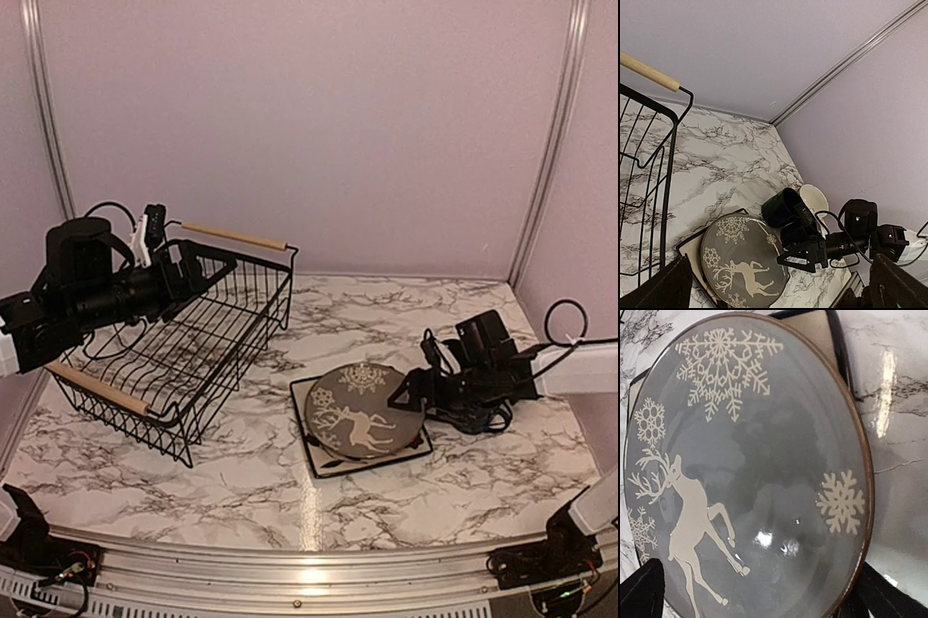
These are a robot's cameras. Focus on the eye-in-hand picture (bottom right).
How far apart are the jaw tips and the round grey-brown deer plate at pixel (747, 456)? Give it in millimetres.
63 millimetres
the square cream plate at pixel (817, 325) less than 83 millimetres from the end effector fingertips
no
